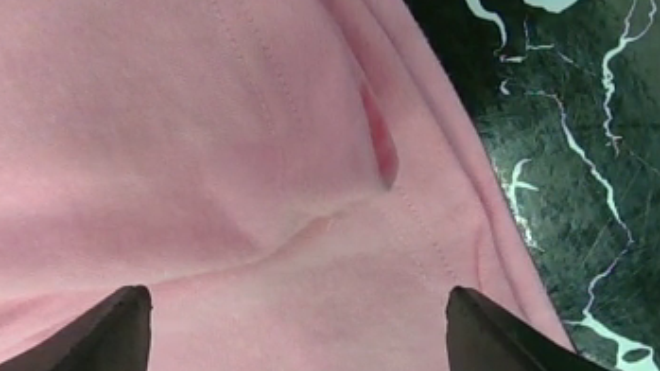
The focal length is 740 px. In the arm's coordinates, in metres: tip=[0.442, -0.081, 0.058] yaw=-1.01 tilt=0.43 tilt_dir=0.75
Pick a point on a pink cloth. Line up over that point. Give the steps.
Pink cloth: pixel (72, 46)
Spot straight below the gripper: (308, 233)
Offset right in the picture ~ -0.055 m
Offset up in the picture ~ 0.043 m
Picture right, in the arm's axes = (cos(yaw), sin(yaw)) = (cos(-1.01), sin(-1.01)) = (0.532, -0.847)
Picture up, in the arm's axes = (-sin(yaw), cos(yaw)) = (0.847, 0.532)
Move = offset right * picture right + offset up * picture up = -0.055 * (0.532, -0.847) + 0.043 * (0.847, 0.532) = (0.007, 0.069) m
Target = tip + move = (0.442, -0.081) + (0.007, 0.069) = (0.449, -0.012) m
Distance to move = sqrt(0.007**2 + 0.069**2) = 0.069 m
Lined up to begin with (within 0.02 m)? 0.069 >= 0.02, so no
